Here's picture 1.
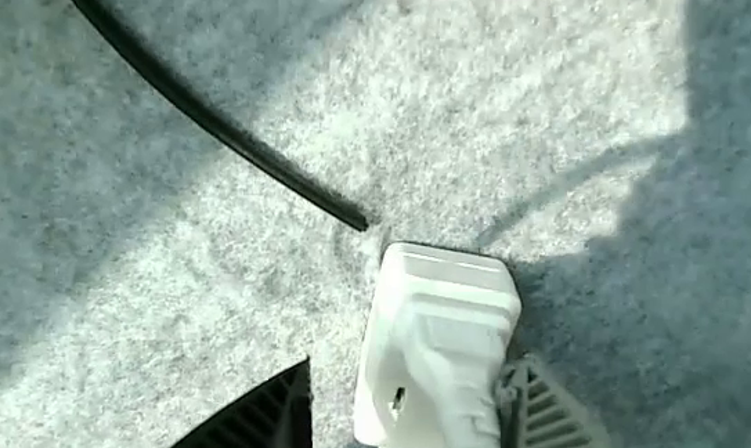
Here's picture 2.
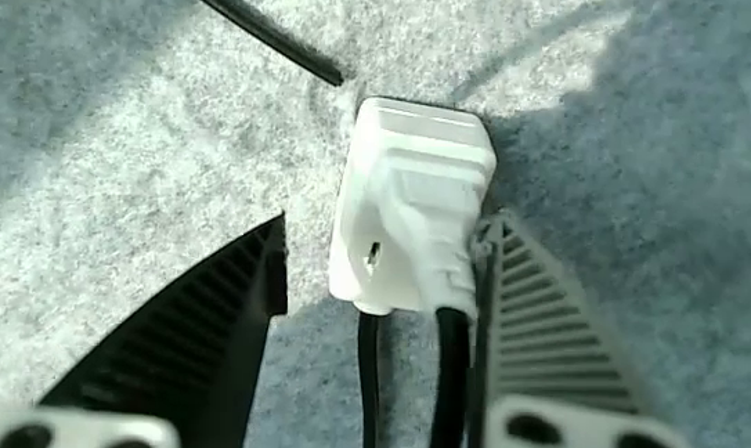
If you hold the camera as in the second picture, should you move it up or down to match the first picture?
up
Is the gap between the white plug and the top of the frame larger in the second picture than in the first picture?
no
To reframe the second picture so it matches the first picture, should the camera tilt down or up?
up
